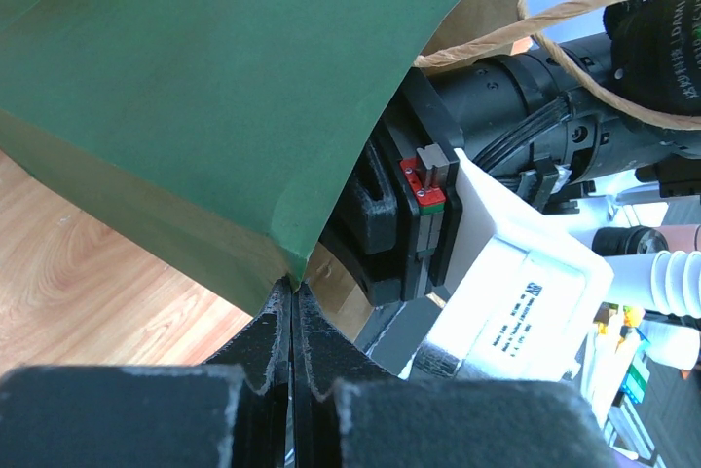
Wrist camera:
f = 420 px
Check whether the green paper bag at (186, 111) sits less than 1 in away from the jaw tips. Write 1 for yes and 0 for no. 0
